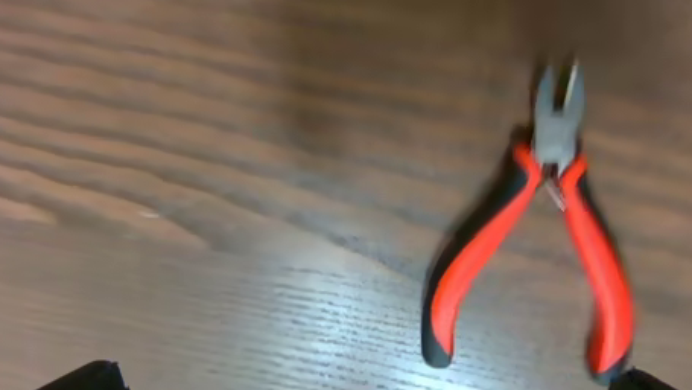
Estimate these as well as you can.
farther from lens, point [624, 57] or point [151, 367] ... Point [151, 367].
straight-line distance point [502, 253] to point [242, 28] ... 0.120 m.
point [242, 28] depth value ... 0.173 m.
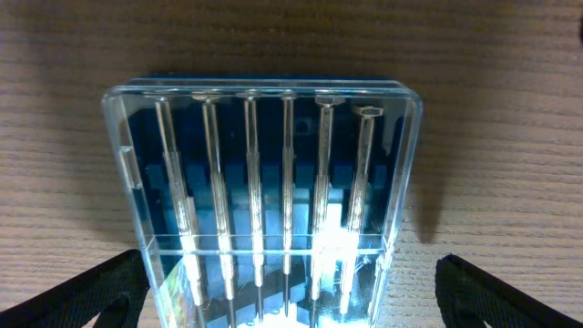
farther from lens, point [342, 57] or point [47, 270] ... Point [47, 270].
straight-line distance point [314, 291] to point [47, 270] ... 0.095 m.
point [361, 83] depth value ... 0.072 m.
